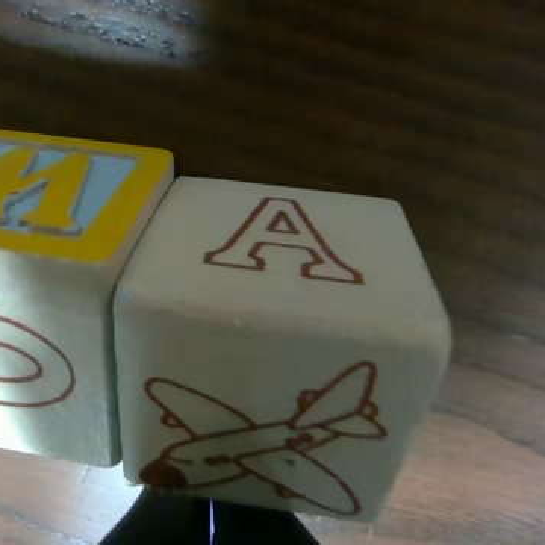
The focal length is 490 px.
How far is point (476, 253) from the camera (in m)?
0.07
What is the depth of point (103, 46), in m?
0.06
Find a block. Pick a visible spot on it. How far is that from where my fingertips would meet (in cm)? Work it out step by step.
Where the fingertips would meet: at (203, 451), depth ~ 9.5 cm
Block: at (285, 332), depth ~ 4.6 cm
Ahead = object depth - fingertip depth = 4.6 - 9.5 = -4.9 cm
Right of the fingertips ~ 0.8 cm
Down from the fingertips ~ -2.9 cm
Distance = sqrt(ahead**2 + right**2 + down**2) = sqrt((-4.9)**2 + 0.8**2 + (-2.9)**2) = 5.7 cm
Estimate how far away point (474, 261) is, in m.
0.07
